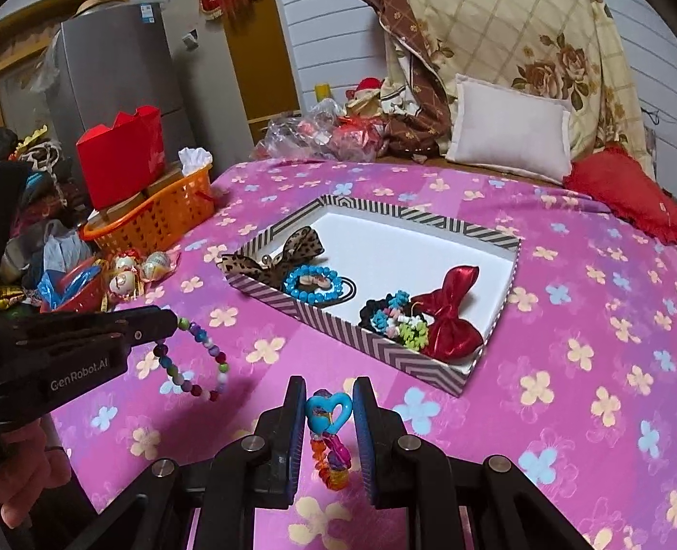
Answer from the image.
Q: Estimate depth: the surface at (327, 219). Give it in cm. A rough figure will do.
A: 50 centimetres
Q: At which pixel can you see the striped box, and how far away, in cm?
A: (417, 359), 22 centimetres
